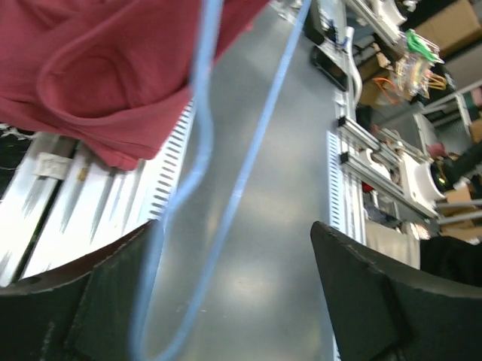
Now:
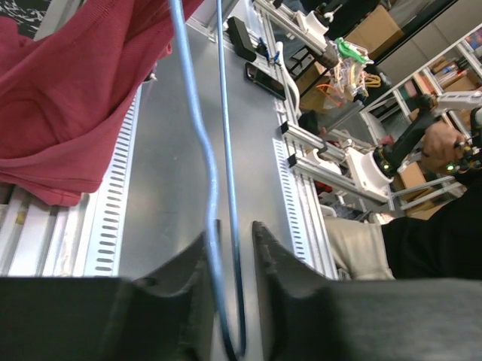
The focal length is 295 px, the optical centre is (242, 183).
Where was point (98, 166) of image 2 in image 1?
[160, 135]
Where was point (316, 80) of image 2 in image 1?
[375, 72]
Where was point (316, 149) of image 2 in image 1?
[370, 149]
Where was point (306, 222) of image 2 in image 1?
[347, 224]
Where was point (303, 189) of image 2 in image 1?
[350, 190]
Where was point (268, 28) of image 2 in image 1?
[341, 11]
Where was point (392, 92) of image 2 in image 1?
[455, 97]
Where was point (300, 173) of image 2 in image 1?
[349, 172]
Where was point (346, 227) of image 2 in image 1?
[382, 234]
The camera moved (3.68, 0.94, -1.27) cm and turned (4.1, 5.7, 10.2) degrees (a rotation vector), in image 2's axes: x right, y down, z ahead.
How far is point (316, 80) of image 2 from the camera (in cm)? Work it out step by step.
Same point in image 1: (375, 72)
Lens distortion: small
With the camera's turn undone = (375, 72) rotated by (-4.1, -5.7, -10.2) degrees = (320, 81)
Disparity in x = 320 - 316 = 4 px, too small to triangulate
Depth: about 233.2 cm
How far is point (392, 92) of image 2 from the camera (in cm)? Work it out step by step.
Same point in image 1: (455, 97)
Lens distortion: small
With the camera's turn undone = (455, 97) rotated by (-4.1, -5.7, -10.2) degrees = (395, 93)
Disparity in x = 395 - 392 = 3 px, too small to triangulate
Depth: about 386.7 cm
